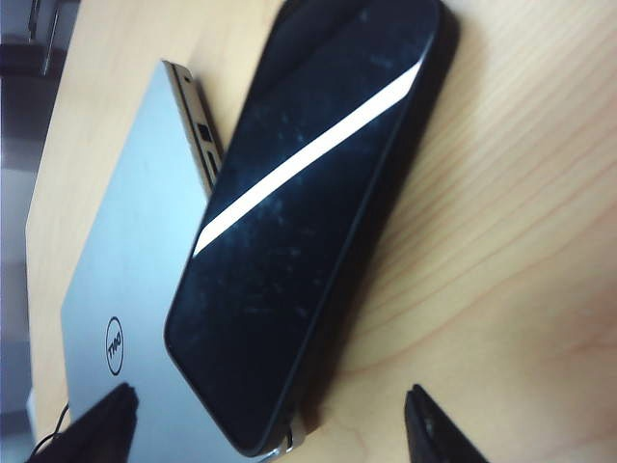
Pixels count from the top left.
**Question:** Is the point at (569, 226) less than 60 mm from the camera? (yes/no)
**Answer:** No.

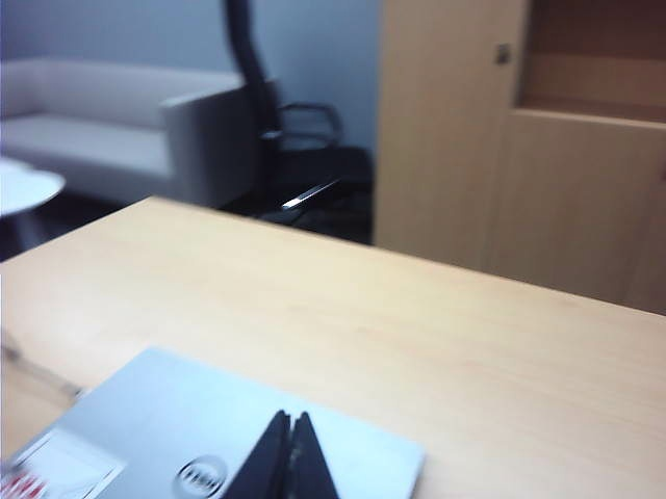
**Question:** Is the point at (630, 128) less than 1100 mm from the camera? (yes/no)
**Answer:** No.

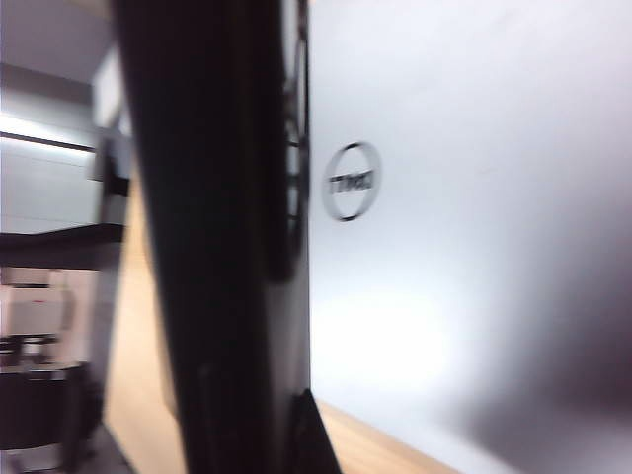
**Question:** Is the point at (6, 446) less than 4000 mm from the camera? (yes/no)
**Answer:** Yes.

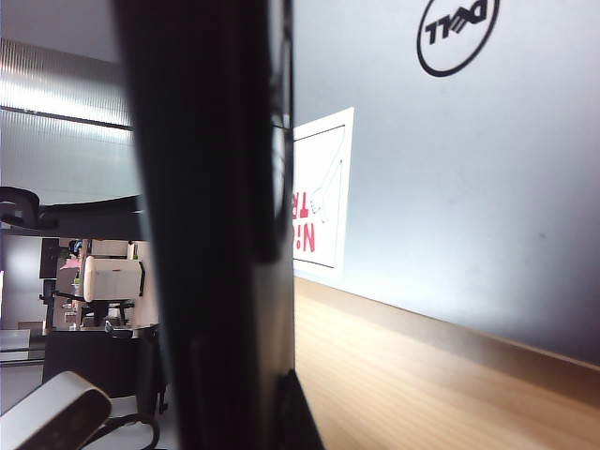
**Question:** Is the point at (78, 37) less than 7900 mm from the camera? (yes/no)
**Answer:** Yes.

